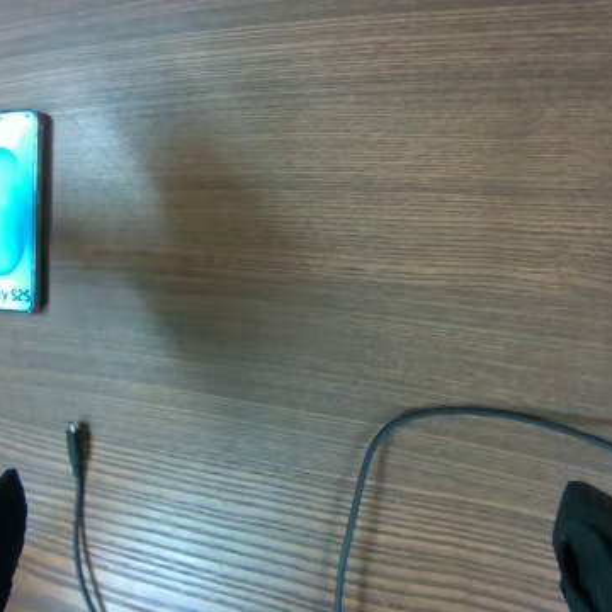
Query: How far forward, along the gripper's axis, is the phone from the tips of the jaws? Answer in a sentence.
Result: That'd be 12.6 inches.
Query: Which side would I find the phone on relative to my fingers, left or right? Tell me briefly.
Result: Left for the phone.
